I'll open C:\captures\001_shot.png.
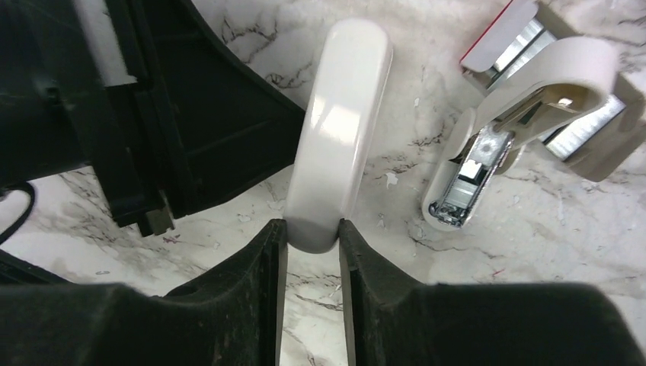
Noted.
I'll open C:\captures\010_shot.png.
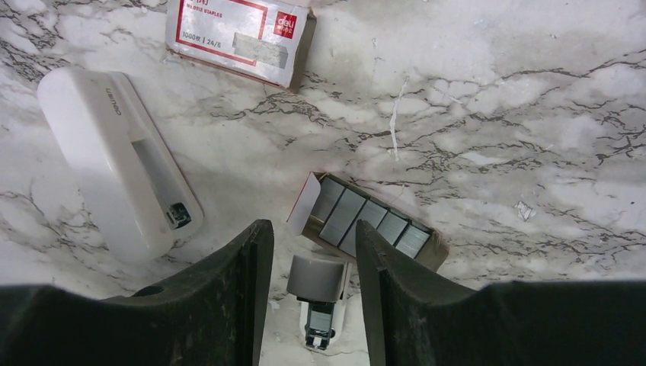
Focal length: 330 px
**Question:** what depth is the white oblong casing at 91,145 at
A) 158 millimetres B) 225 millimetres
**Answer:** A)

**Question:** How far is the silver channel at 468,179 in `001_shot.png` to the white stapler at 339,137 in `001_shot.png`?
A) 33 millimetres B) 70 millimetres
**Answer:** B)

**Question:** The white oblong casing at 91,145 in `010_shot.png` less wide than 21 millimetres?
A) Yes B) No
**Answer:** B)

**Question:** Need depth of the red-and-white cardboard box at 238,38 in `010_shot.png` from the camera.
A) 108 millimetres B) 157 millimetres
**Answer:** B)

